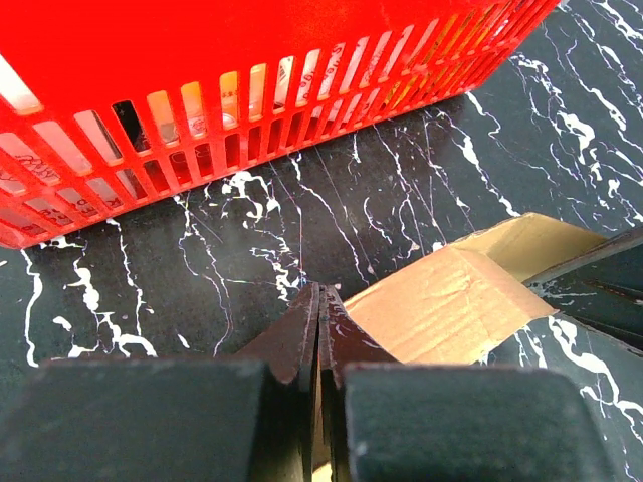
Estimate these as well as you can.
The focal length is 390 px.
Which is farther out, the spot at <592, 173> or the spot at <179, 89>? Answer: the spot at <592, 173>
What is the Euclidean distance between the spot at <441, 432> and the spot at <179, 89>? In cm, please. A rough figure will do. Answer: 18 centimeters
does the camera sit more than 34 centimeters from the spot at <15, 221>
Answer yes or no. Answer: no
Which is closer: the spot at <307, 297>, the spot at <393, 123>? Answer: the spot at <307, 297>
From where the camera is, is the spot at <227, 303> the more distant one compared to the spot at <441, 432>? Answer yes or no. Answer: yes
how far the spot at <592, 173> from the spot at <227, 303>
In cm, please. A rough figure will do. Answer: 33 centimeters
